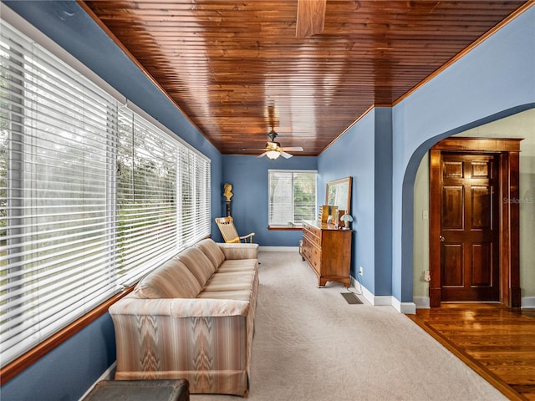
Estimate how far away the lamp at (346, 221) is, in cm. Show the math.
Opposite edges: (346, 213), (346, 229)
Physical size ≈ 25.3 cm
Apparent size = 229 − 213 = 16 px
Focal length ≈ 250 px
Depth = focal length × physical size ÷ apparent size = 250 × 25.3 ÷ 16 = 395.3 cm
